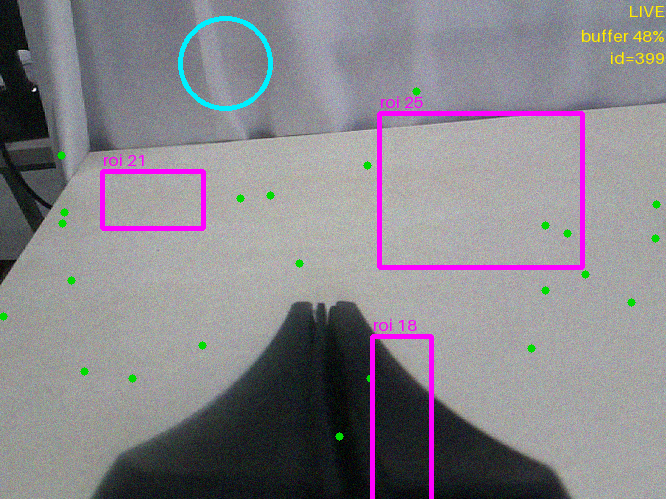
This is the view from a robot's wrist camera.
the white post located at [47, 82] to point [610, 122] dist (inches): 28
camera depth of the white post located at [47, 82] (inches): 24
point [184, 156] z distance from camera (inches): 26
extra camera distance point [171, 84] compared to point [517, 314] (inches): 10
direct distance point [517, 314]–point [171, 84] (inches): 19
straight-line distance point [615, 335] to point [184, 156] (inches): 20
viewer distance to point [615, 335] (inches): 14
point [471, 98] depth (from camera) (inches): 27
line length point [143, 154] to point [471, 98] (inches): 17
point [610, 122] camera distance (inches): 26
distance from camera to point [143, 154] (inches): 26
